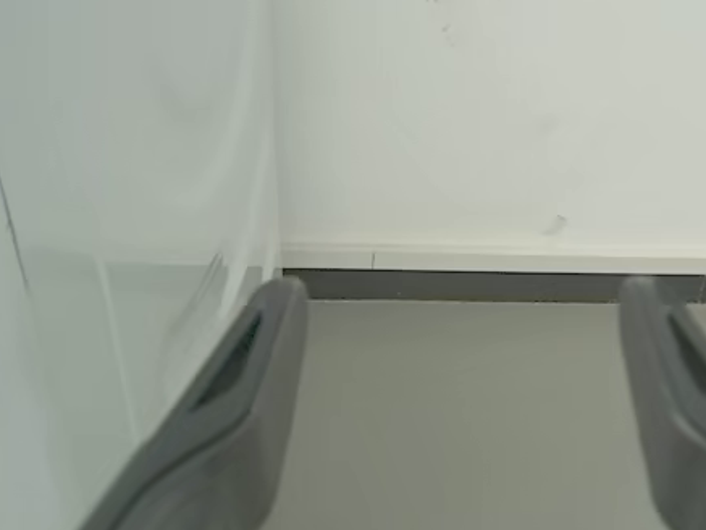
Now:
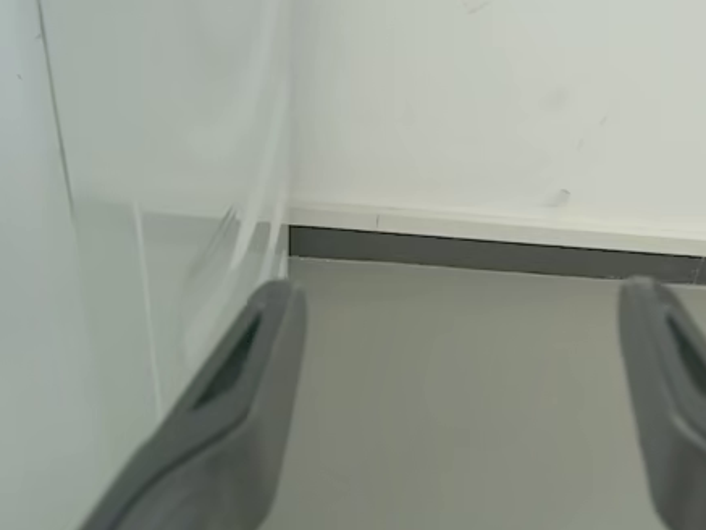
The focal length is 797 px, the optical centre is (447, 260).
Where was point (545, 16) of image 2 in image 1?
[528, 44]
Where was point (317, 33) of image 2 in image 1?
[301, 74]
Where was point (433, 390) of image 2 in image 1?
[437, 427]
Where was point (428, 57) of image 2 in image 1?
[414, 91]
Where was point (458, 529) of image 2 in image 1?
out of view
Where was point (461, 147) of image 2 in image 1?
[452, 179]
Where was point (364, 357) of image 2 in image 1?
[365, 398]
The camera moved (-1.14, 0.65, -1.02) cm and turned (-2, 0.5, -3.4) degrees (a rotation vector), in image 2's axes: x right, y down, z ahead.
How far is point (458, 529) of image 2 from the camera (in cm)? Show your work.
Same point in image 1: out of view, so can't triangulate
Depth ≈ 67.4 cm
